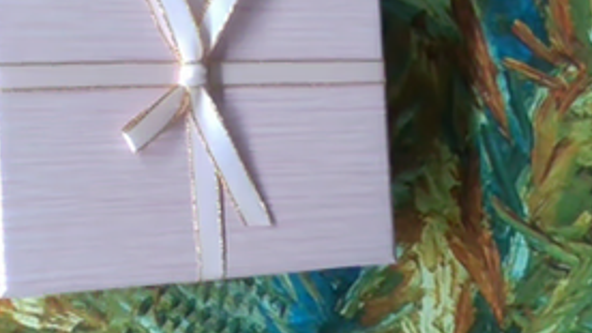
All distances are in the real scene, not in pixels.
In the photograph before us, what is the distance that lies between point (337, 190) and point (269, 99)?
0.140ft

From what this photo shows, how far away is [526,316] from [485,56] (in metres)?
0.115

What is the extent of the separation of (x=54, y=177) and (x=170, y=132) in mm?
44

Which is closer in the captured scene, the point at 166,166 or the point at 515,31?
the point at 166,166

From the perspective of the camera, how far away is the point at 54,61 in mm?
327

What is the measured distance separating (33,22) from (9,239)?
74 millimetres

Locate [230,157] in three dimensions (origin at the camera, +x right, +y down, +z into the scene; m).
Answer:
(-0.023, -0.003, 0.347)

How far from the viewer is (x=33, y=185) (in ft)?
1.057

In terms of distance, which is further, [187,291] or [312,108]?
[187,291]

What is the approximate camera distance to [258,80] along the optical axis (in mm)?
355

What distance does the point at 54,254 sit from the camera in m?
0.324

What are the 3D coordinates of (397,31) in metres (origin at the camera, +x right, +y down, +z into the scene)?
(0.045, -0.060, 0.433)

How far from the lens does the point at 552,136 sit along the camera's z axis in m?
0.435

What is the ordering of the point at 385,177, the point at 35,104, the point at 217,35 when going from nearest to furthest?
the point at 35,104 < the point at 217,35 < the point at 385,177

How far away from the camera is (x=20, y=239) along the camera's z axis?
1.049 ft

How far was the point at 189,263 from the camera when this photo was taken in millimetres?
342

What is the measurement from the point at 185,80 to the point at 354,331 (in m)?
0.146

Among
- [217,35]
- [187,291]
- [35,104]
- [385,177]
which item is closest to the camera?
[35,104]

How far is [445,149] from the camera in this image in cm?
43.2

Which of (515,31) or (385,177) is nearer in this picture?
(385,177)

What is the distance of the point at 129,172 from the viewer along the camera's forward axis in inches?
13.18

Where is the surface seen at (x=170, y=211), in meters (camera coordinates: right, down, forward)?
(-0.044, 0.016, 0.340)
